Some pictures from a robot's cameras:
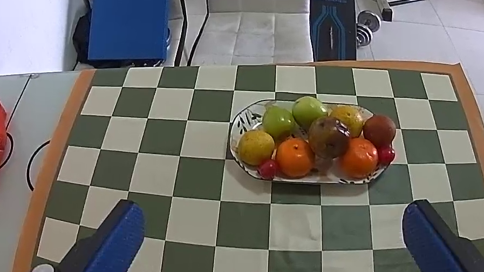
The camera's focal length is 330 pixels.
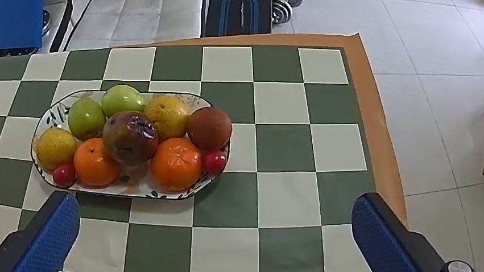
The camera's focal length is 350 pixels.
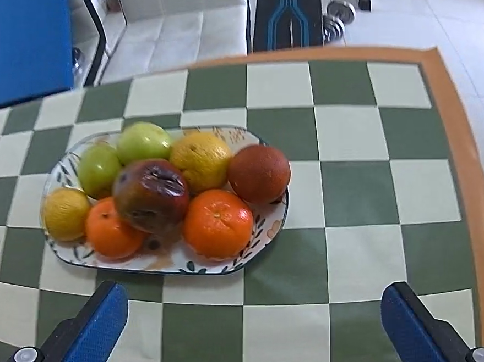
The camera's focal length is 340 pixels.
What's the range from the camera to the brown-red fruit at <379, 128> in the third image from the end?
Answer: 52.3 centimetres.
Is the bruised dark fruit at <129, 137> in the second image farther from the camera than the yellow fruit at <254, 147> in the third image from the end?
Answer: No.
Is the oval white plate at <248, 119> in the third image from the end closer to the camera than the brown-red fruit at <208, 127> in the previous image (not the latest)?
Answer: No.
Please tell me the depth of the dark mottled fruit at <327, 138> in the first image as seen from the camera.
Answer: 47.9 centimetres.
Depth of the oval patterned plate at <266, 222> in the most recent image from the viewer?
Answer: 32.3 centimetres.
